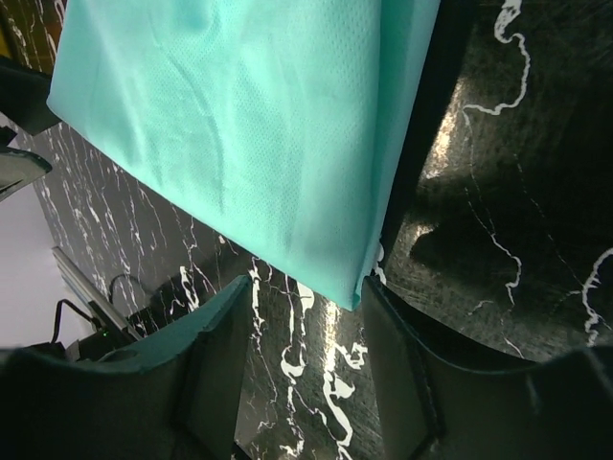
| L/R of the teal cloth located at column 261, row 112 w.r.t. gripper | Left. |
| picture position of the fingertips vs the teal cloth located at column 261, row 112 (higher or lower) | Lower. |
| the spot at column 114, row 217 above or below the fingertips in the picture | Above. |
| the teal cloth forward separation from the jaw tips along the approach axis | 0.052 m. |
